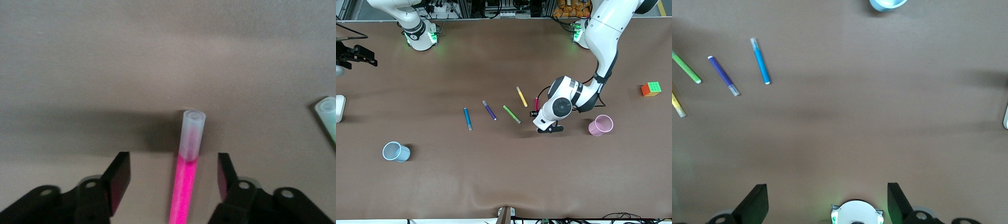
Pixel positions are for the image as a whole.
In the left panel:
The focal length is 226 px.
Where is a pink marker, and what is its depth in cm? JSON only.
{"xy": [184, 189], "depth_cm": 18.0}
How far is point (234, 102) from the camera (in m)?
0.155
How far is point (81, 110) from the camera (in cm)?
15.3
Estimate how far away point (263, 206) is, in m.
0.104
